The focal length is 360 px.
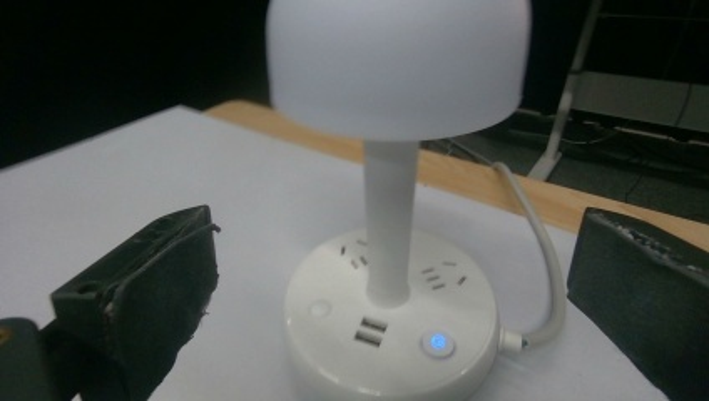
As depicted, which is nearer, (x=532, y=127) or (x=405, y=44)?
(x=405, y=44)

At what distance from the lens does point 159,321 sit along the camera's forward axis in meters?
0.066

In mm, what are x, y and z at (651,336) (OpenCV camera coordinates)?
(55, 25, 67)

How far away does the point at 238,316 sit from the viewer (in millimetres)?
226

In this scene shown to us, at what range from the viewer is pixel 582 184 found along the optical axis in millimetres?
1532

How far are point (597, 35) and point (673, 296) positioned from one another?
5.281ft

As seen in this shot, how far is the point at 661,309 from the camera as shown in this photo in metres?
0.065

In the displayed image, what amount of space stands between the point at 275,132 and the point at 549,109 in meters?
1.460

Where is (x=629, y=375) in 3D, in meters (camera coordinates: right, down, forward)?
(0.143, 0.091, 0.187)

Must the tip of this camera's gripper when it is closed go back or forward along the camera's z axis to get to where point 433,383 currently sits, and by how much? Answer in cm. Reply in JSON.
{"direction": "forward", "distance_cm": 4.6}

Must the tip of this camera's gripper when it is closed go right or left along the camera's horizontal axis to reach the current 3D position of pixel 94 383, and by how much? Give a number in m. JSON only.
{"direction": "left", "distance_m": 0.051}

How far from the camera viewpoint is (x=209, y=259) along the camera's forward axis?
0.266ft

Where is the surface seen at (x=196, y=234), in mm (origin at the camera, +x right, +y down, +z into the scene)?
(-33, 7, 76)

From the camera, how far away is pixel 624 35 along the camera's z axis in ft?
4.177

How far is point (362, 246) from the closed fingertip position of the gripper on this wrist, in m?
0.119

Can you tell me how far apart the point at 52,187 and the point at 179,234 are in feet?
1.278

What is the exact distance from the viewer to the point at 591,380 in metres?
0.185

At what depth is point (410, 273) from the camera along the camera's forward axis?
0.687ft

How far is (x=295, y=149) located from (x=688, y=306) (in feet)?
1.226

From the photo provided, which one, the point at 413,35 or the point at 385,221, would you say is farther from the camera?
the point at 385,221

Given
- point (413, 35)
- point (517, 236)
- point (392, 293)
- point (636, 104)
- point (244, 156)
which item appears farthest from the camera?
point (636, 104)

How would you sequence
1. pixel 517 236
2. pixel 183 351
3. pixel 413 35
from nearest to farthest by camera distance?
pixel 413 35 → pixel 183 351 → pixel 517 236

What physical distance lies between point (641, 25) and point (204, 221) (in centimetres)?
165.8

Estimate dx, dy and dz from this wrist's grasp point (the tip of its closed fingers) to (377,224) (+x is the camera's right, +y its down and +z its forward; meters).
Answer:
(0.001, 0.004, 0.050)

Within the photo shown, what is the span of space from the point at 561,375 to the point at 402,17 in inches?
7.64

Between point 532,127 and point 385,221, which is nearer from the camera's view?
point 385,221

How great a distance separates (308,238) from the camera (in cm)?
28.4
